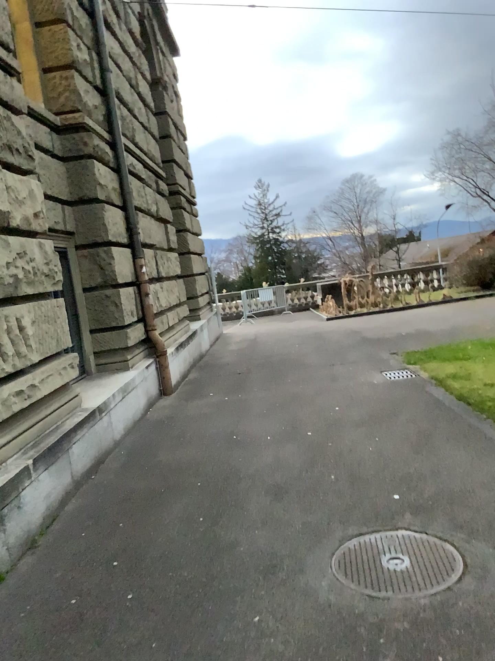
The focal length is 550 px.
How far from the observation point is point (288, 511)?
3.51 meters

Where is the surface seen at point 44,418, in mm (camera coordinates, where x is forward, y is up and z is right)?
(4152, -718, -1531)

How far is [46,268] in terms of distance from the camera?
15.0ft

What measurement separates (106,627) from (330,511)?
1.52m

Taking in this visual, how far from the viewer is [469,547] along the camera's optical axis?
2832 millimetres

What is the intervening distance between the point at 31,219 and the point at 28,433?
1693mm

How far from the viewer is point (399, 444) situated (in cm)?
450

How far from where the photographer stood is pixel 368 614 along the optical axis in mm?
2375

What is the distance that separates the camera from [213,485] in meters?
4.07

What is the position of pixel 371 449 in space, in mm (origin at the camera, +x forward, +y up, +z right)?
(4465, -1023, 1016)

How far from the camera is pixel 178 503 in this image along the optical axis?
12.5 ft

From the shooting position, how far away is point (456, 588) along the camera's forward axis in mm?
2500

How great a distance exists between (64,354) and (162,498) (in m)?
1.63

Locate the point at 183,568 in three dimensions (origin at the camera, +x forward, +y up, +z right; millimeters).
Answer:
(2936, -1307, -338)

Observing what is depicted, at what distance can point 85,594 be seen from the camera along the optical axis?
278 centimetres

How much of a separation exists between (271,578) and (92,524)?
4.58ft
